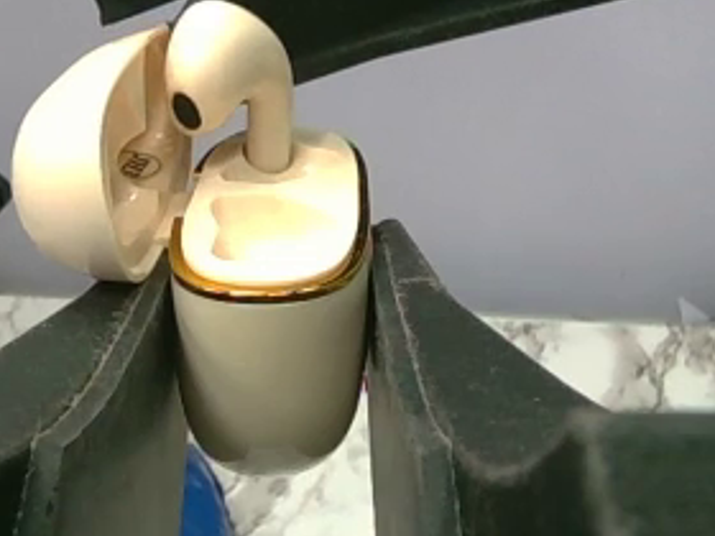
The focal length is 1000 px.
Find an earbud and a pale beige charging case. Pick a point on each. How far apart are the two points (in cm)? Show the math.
Earbud: at (228, 57), depth ≈ 12.6 cm
Pale beige charging case: at (269, 248), depth ≈ 11.2 cm
Difference in the image plane ≈ 2.3 cm
Depth difference = 12.6 - 11.2 = 1.4 cm
Straight-line distance = √(difference in the image plane² + depth difference²) = √(2.3² + 1.4²) = 2.7 cm
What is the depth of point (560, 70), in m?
0.74
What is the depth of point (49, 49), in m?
0.84
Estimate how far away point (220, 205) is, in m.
0.12
